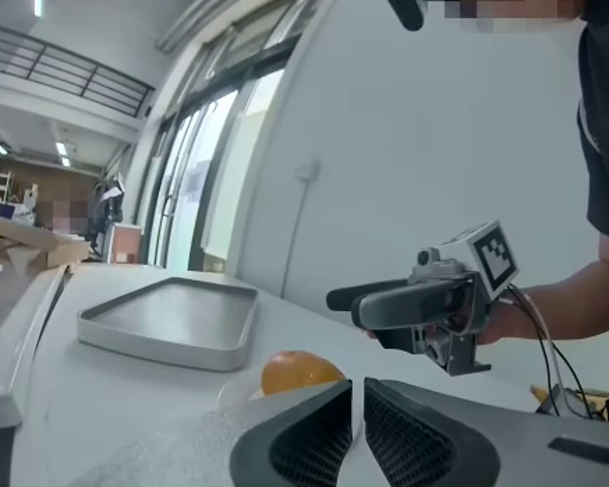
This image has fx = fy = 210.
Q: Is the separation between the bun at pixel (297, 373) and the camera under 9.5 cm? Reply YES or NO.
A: NO
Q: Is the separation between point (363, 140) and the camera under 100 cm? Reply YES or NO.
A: YES
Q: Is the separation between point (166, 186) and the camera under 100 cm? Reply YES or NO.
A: NO
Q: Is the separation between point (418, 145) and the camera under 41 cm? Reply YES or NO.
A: NO
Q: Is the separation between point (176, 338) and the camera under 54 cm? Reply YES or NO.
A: YES
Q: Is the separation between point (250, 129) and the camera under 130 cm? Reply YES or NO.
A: NO
